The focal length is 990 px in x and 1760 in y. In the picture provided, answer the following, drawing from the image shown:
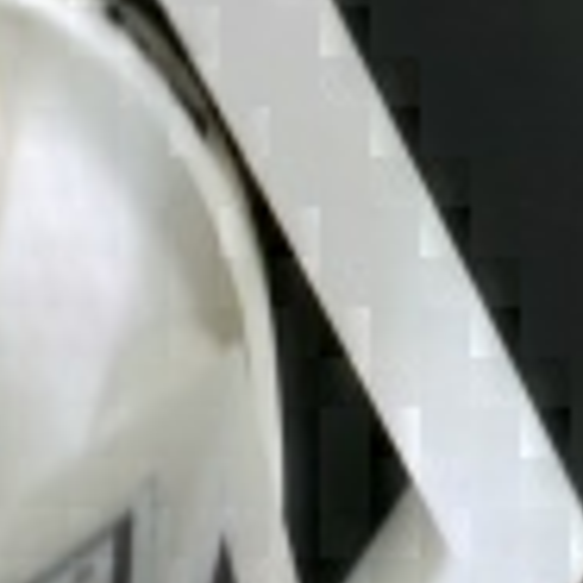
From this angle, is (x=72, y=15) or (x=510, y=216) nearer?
(x=72, y=15)

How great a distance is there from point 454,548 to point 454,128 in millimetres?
47

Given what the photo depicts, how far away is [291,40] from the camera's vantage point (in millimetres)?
157

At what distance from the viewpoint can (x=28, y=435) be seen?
18.5 cm

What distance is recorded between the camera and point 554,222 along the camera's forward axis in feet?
0.63

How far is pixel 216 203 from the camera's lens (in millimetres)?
162

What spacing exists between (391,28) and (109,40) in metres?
0.06

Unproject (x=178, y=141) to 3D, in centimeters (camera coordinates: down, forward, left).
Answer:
(-1.3, 16.0, 1.8)

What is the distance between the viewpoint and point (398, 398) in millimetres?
165

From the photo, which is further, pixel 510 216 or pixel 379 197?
pixel 510 216

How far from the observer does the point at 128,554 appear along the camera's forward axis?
0.12 meters

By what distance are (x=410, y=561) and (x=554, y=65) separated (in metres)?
0.06

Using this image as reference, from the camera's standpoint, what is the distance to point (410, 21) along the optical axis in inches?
7.33

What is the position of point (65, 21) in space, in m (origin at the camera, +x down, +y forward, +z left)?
(-0.023, 0.156, 0.034)

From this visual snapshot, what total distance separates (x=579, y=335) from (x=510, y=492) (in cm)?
3.7

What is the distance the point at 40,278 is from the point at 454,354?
0.07m

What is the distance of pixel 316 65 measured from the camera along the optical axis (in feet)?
0.52

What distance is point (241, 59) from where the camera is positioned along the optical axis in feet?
0.52

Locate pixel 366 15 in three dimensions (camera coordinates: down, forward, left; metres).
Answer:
(-0.029, 0.186, -0.014)

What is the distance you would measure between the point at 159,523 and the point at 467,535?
63mm
